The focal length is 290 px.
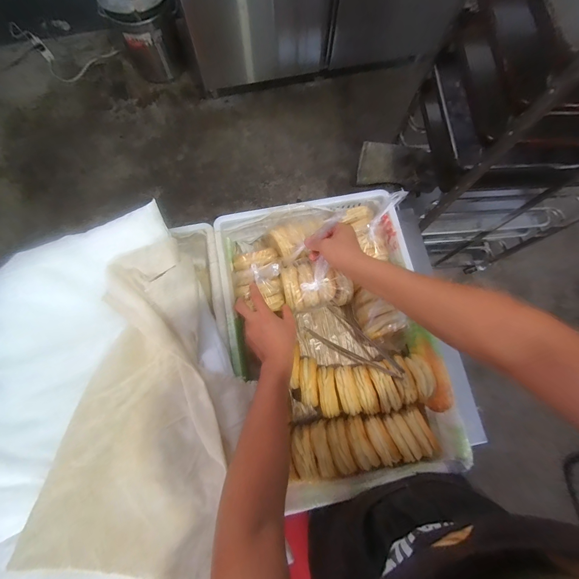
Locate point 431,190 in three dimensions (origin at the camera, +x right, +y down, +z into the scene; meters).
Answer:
(0.566, -0.395, 1.151)

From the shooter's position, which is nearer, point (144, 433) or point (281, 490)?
point (281, 490)

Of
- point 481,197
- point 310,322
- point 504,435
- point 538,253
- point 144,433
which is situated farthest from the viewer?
point 538,253

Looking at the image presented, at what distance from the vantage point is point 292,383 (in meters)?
0.604

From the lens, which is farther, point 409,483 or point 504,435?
point 504,435

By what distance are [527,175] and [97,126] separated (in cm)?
226.0

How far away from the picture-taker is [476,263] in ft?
5.130

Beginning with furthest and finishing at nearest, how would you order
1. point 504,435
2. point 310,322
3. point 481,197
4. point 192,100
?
point 192,100
point 504,435
point 481,197
point 310,322

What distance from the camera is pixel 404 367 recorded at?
23.53 inches

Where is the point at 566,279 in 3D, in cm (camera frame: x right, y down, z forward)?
(153.9, -5.8, 160.8)

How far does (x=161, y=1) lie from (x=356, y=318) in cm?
215.7

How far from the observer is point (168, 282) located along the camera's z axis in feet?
1.890

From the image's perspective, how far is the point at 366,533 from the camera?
1.345ft

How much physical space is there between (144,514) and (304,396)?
32.7cm

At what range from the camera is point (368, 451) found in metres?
0.561

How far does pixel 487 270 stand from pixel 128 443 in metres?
1.751

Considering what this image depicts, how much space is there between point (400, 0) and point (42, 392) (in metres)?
2.591

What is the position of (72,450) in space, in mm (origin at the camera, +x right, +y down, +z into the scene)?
(-361, 268, 481)

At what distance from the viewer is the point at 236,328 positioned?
1.958 ft

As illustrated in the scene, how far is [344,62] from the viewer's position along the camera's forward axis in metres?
1.731

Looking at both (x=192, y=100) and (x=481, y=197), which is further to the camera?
(x=192, y=100)

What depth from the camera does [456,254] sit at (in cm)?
156.9

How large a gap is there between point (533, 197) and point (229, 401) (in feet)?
4.004
